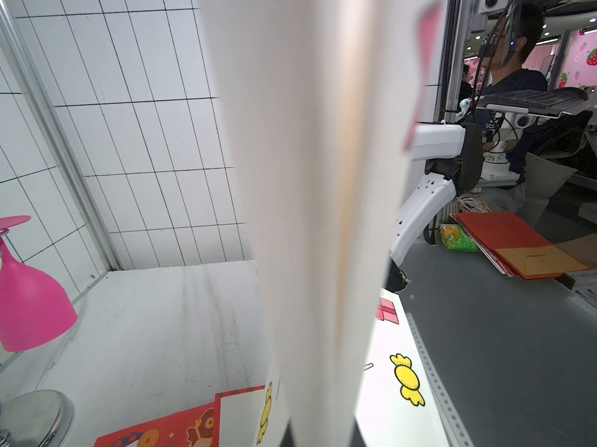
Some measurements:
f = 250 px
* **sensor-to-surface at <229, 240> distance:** 31.5 inches
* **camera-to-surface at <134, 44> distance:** 23.5 inches
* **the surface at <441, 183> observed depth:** 18.6 inches
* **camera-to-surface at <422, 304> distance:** 21.7 inches
